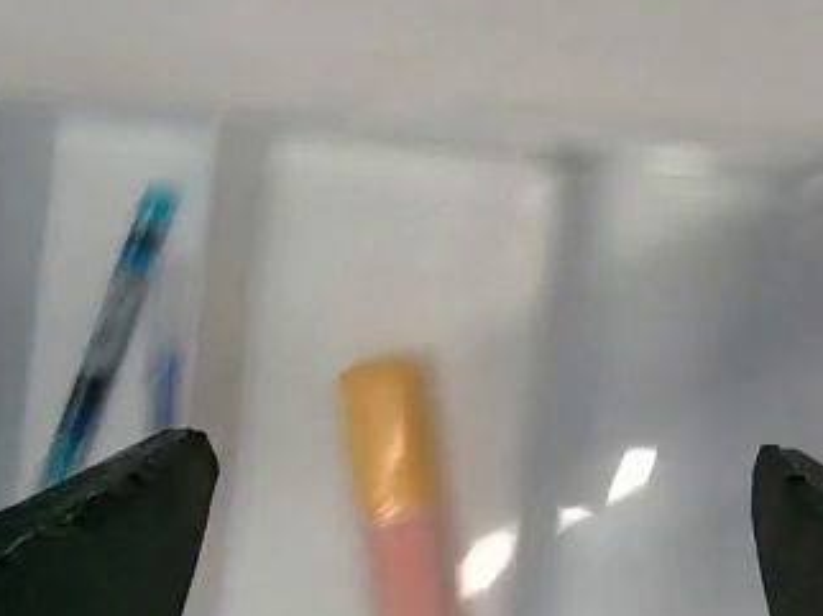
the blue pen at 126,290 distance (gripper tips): 21.2 cm
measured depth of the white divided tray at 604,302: 29.0 cm
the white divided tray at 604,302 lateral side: Right
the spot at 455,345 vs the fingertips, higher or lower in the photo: Higher
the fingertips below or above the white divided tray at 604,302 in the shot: Below
